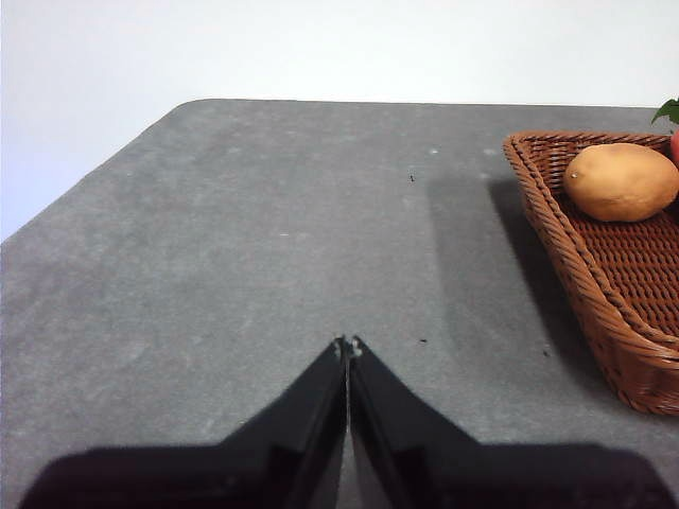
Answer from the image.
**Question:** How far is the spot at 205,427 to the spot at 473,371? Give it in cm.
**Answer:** 14.9 cm

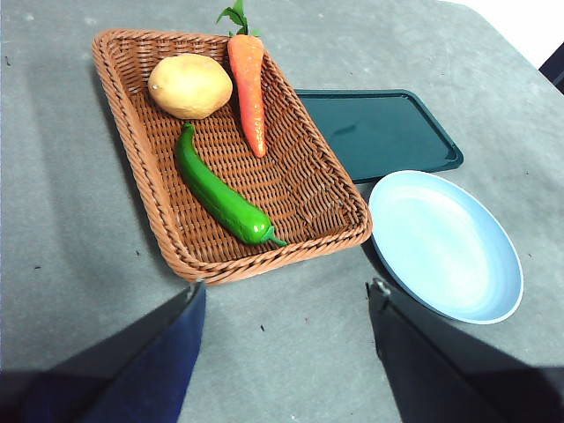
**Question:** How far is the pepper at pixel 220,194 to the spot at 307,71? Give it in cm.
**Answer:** 32.1 cm

